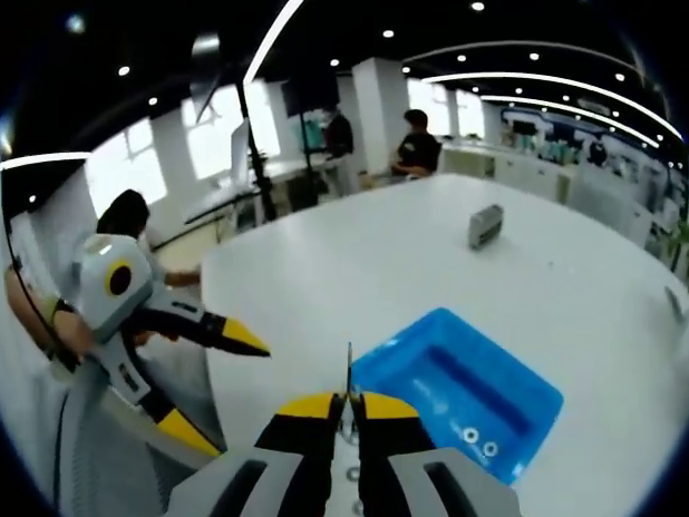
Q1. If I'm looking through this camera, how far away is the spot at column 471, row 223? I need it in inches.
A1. 16.0 in

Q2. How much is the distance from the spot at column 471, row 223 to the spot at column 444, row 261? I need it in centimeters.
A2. 9.7 cm

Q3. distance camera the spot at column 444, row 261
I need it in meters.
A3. 0.401 m

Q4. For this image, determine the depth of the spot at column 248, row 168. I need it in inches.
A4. 28.0 in

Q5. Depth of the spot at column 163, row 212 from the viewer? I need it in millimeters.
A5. 3113 mm

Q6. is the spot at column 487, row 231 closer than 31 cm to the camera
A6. No

